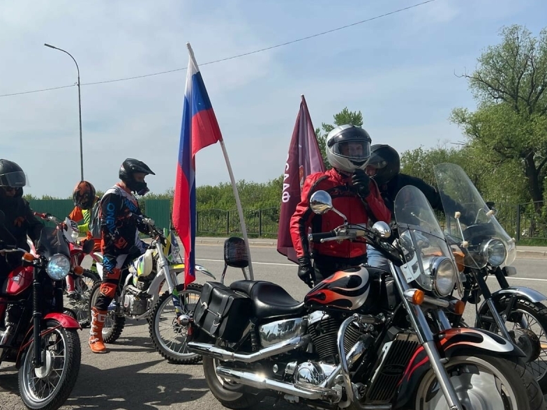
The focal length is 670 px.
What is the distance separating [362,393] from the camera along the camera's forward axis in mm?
3811

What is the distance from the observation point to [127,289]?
714 cm

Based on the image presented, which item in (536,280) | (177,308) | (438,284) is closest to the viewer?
(438,284)

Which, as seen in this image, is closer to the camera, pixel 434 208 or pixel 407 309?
pixel 407 309

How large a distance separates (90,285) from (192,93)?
3207 millimetres

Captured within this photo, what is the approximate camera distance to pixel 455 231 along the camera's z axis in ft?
17.2

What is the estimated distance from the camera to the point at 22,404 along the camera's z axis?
5098 millimetres

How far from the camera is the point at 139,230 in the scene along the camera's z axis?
284 inches

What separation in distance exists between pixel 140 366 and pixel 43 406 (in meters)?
1.69

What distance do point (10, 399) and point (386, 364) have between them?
320 cm

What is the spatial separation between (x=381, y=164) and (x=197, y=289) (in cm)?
228

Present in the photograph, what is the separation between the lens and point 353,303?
3887 mm

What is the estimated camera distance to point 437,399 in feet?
12.1

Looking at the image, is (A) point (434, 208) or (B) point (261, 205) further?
(B) point (261, 205)

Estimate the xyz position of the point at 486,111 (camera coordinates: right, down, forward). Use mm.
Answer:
(9458, -4143, 30721)

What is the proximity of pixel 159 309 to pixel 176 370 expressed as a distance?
28.5 inches

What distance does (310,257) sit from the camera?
16.0 feet

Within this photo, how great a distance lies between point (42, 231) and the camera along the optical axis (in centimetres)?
544

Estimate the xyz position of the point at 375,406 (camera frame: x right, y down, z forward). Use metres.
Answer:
(0.58, 1.15, 3.78)

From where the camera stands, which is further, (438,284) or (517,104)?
(517,104)

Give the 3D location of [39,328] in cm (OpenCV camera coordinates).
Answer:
(-182, 96, 507)

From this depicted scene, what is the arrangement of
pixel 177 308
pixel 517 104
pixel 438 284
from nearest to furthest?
1. pixel 438 284
2. pixel 177 308
3. pixel 517 104

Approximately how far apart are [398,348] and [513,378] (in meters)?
0.68
